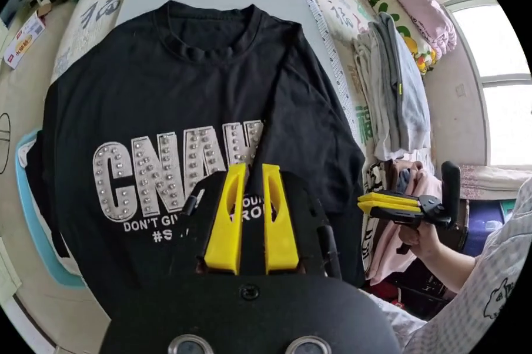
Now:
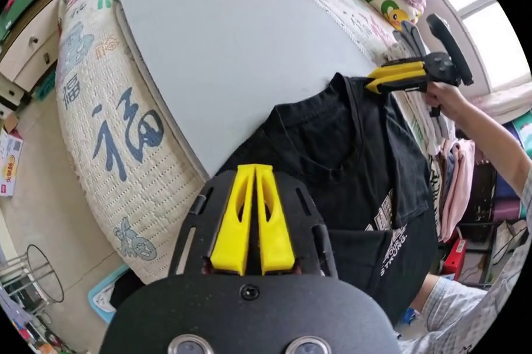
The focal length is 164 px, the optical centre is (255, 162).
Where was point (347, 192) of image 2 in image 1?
[193, 81]
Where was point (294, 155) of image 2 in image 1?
[159, 30]
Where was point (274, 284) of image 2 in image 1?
on the gripper
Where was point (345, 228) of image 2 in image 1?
[170, 116]
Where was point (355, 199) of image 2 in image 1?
[201, 93]
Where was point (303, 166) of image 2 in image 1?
[161, 40]
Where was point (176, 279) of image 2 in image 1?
on the gripper
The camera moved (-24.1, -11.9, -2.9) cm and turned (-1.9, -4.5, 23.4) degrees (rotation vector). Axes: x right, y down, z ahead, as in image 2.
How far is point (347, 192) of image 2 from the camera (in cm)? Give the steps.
Match in image 1: (193, 81)
Lens distortion: too large to triangulate
Estimated depth ≈ 22.2 cm
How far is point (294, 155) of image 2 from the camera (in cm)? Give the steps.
Match in image 1: (159, 30)
Lens distortion: too large to triangulate
Estimated depth ≈ 20.3 cm
